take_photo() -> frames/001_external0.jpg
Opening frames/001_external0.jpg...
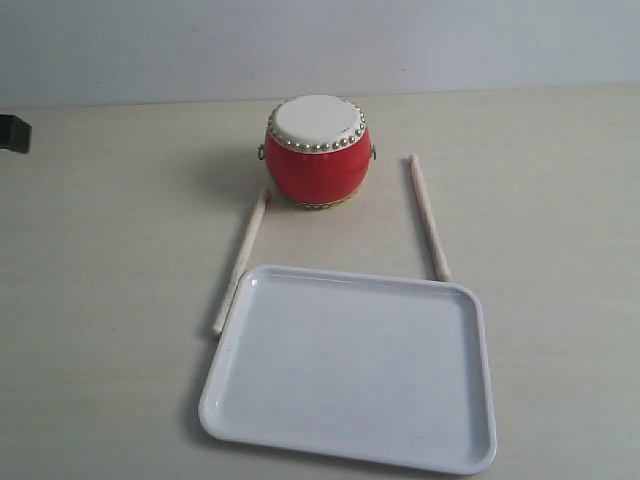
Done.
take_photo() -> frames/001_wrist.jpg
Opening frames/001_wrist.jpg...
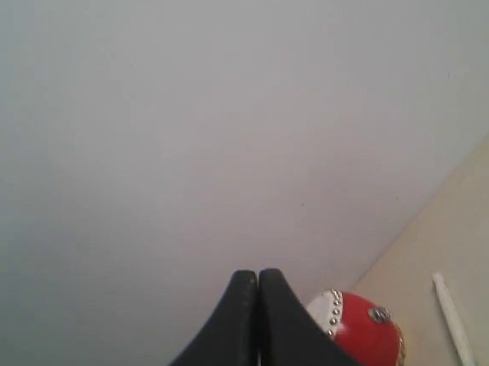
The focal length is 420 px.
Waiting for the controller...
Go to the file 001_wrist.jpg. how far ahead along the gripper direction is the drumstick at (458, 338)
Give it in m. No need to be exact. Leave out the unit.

0.23

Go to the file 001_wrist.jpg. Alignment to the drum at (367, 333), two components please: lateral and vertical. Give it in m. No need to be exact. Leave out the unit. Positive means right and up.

0.14, -0.26

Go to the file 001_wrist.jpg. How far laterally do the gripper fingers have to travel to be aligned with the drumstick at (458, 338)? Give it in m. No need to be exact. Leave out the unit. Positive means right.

0.20

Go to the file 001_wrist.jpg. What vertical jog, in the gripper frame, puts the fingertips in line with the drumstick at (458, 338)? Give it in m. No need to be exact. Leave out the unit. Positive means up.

-0.21

